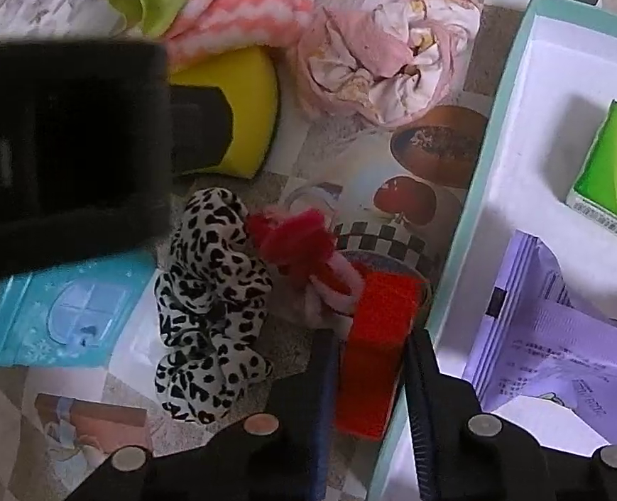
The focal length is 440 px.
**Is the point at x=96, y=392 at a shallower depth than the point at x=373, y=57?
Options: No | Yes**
No

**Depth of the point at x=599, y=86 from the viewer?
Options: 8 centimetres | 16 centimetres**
16 centimetres

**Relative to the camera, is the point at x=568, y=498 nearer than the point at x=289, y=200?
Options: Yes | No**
Yes

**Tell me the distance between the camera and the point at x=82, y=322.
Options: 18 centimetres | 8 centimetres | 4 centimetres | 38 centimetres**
18 centimetres

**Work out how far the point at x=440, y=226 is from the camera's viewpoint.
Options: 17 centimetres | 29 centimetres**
17 centimetres

